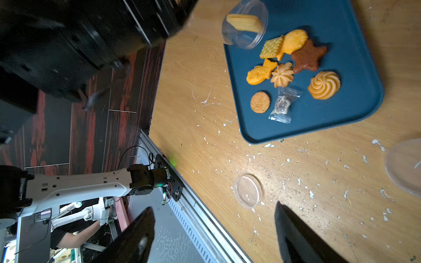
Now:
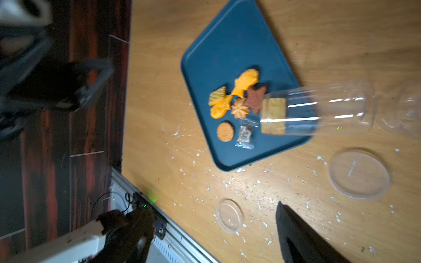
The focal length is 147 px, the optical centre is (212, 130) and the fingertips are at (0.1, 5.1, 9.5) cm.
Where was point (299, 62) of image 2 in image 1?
[374, 21]
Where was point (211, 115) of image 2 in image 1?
[247, 80]
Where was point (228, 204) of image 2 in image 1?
[249, 179]
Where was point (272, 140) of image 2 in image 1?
[314, 115]
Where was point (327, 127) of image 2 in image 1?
[396, 105]
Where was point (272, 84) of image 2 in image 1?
[332, 47]
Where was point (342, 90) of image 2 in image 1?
out of view
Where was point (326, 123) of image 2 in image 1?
[396, 100]
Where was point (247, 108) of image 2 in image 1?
[291, 74]
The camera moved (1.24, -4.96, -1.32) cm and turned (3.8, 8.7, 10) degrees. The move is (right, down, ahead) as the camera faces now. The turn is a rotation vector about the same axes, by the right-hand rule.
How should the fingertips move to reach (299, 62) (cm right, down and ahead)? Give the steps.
Same point in image 1: (374, 21)
Lens distortion: small
With the camera's turn undone = (374, 21) rotated by (-3.8, -8.7, -10) degrees = (310, 28)
Disparity in y = 28 - 62 = -34 px
Pixels from centre = 28 - 130 = -102 px
Depth = (focal length * move down - pixels from centre * move ahead) / disparity = (147 * (-4.96) - (-102) * (-1.32)) / (-34) = (-729.12 - 134.64) / (-34) = -863.76 / (-34) = 25.4 cm
Right of the camera ~ 14.9 cm
Down from the camera ~ -10.9 cm
From the fingertips = (right, down, depth) - fingertips = (14.9, -10.9, 25.4) - (0.1, 5.1, 9.5) = (14.8, -16.0, 15.9) cm
Would the fingertips close on that exact spot? no
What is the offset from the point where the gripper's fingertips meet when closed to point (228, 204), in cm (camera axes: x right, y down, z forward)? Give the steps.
Same point in image 1: (249, 179)
Lens distortion: small, but non-square pixels can throw off triangulation
Depth ~ 33.6 cm
Right of the camera ~ 3.5 cm
Down from the camera ~ 15.8 cm
From the fingertips = (right, down, depth) - fingertips = (3.5, 15.8, 33.6) - (0.1, 5.1, 9.5) = (3.4, 10.7, 24.1) cm
Would the fingertips close on that exact spot? no
